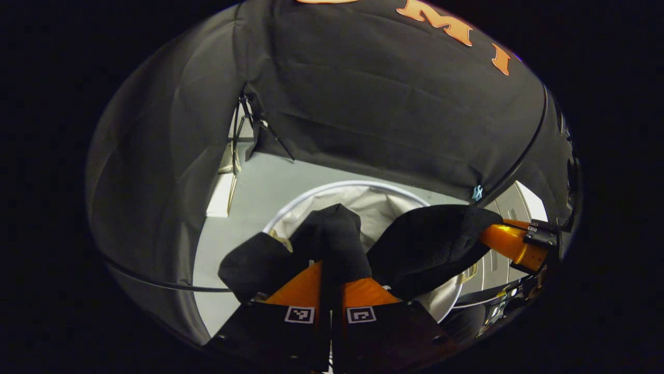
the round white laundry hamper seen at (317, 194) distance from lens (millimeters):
314
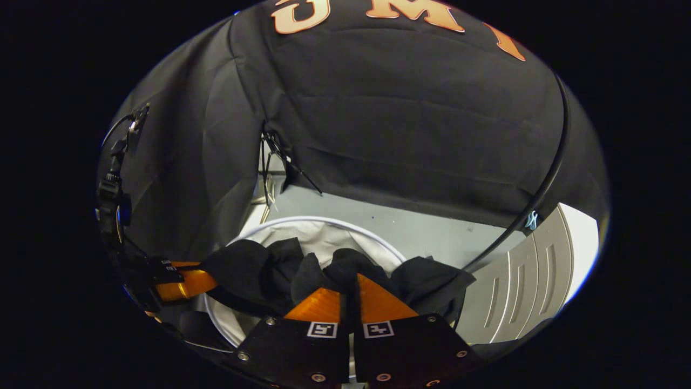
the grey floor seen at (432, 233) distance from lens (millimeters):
859
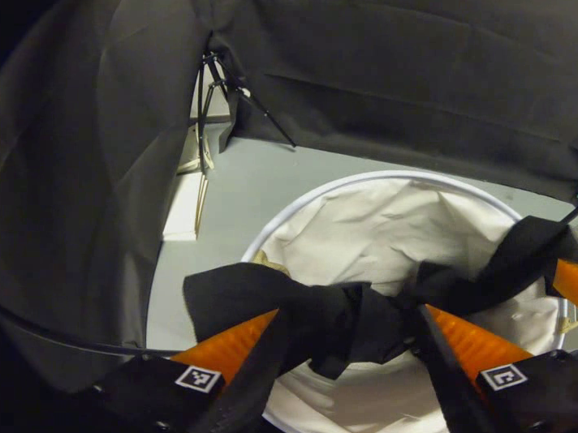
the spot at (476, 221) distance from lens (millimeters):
271
